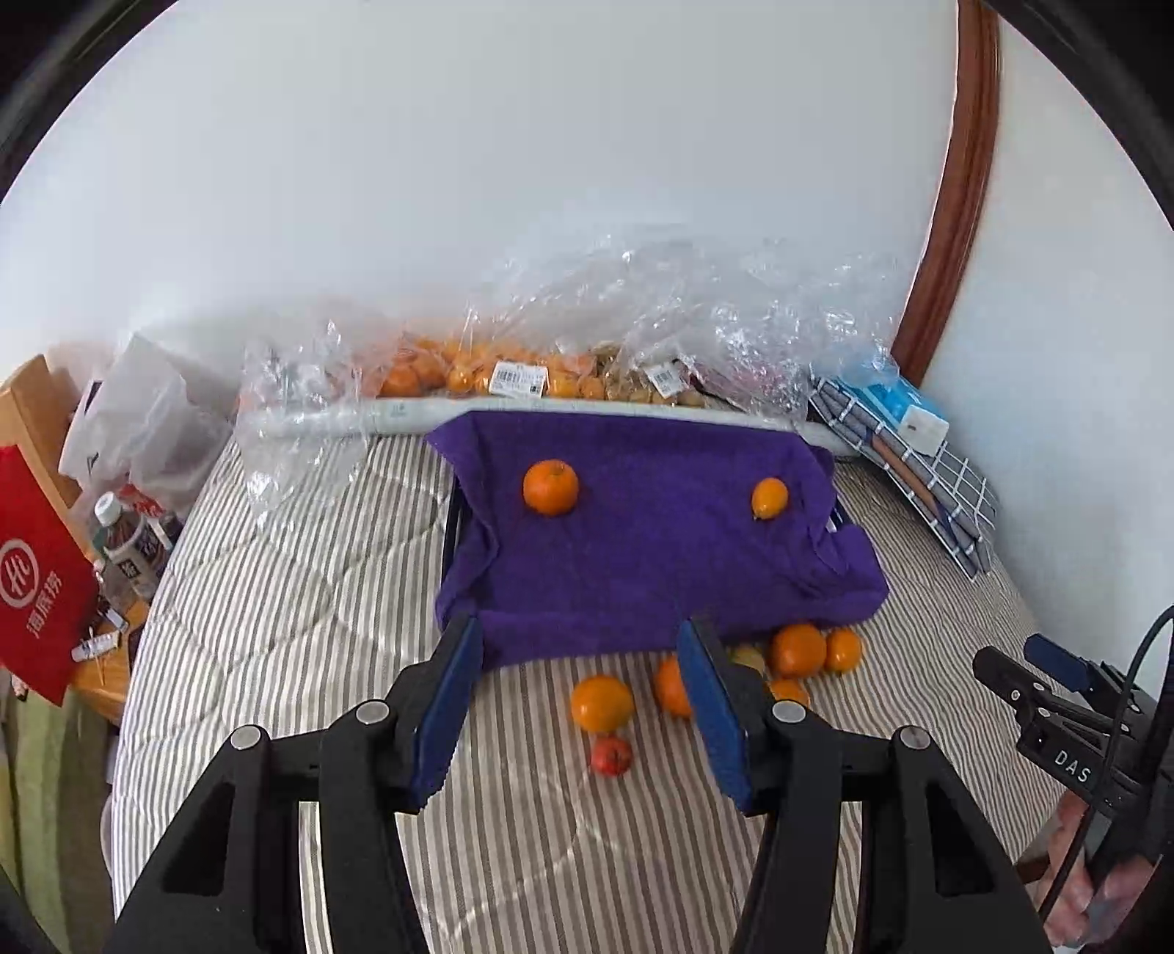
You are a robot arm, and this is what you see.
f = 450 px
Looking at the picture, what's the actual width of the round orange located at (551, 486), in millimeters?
43
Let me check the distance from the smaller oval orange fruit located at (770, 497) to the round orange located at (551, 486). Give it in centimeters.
18.5
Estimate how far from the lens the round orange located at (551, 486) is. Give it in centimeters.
32.8
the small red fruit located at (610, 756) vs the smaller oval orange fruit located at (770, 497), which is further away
smaller oval orange fruit
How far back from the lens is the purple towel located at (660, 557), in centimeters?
33.1
